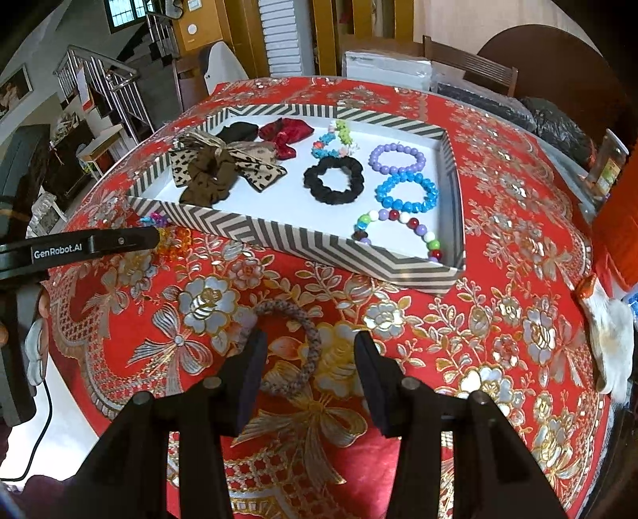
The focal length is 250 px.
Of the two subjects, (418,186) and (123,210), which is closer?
(418,186)

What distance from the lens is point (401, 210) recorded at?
0.204 metres

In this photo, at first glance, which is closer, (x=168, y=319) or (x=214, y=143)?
(x=168, y=319)

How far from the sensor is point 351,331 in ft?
0.504

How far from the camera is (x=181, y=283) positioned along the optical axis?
0.185 metres

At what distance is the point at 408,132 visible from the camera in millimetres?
260

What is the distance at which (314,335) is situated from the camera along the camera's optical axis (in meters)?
0.154

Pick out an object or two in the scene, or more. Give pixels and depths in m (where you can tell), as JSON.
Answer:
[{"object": "striped tray", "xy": [287, 239], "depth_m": 0.167}, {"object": "grey-brown braided hair ring", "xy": [314, 347]}]

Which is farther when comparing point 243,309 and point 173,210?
point 173,210

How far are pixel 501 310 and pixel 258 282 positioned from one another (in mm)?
194

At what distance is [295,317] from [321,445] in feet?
0.281

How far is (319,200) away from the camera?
218 mm

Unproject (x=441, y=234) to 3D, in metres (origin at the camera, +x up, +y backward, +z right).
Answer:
(0.033, -0.183, 0.113)

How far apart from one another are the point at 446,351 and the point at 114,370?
257 millimetres

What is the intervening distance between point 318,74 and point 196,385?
1.462 meters

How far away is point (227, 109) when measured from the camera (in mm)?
314

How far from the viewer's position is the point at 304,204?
0.713 ft

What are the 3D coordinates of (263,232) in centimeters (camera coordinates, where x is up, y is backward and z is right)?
(2.9, -17.1, -3.2)
